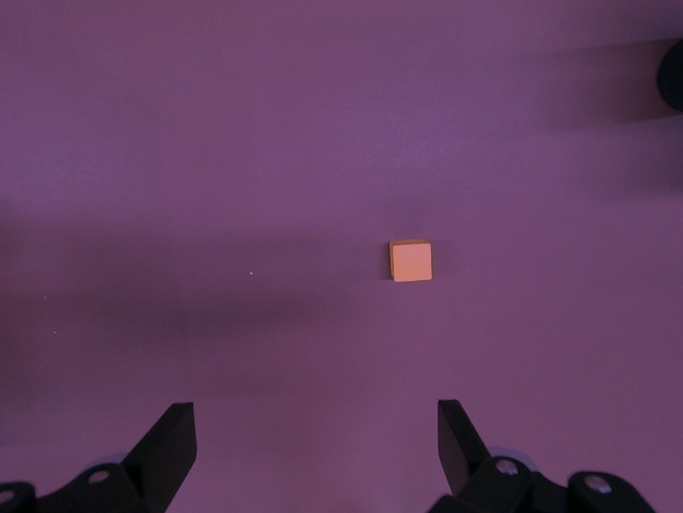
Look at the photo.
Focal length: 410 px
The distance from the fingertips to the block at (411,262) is 40 cm.
